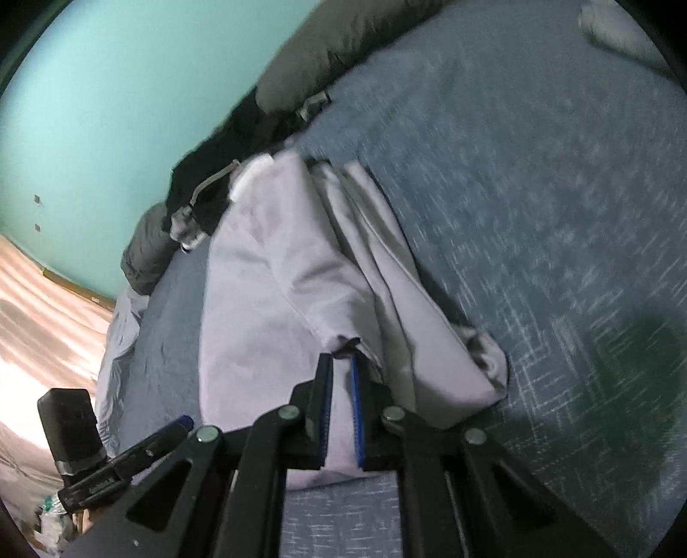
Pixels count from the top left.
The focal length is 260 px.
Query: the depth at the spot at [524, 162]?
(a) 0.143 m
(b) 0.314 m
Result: a
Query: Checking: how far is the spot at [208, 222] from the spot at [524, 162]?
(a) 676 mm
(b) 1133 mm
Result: a
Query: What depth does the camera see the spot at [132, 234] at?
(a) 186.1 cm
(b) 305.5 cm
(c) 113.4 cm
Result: c
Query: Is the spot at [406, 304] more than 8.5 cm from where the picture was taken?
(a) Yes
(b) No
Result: a
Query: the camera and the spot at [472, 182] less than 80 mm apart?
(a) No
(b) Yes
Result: a
